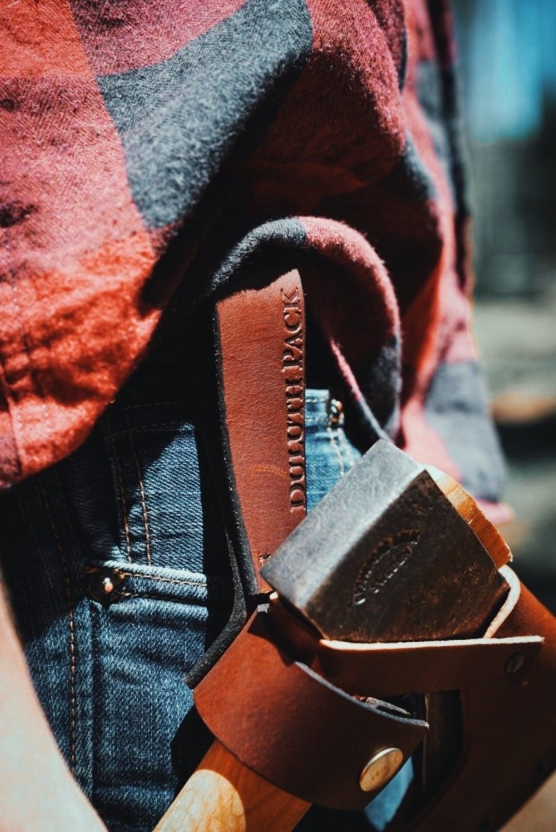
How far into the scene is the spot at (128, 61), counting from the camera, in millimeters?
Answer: 406 millimeters.
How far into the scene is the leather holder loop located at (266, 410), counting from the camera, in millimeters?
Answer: 419 millimeters.
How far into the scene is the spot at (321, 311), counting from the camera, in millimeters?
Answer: 449 millimeters.
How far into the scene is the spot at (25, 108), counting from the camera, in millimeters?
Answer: 390 millimeters.
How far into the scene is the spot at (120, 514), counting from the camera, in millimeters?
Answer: 414 millimeters.
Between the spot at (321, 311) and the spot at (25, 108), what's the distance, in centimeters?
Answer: Just about 14.5 centimeters.
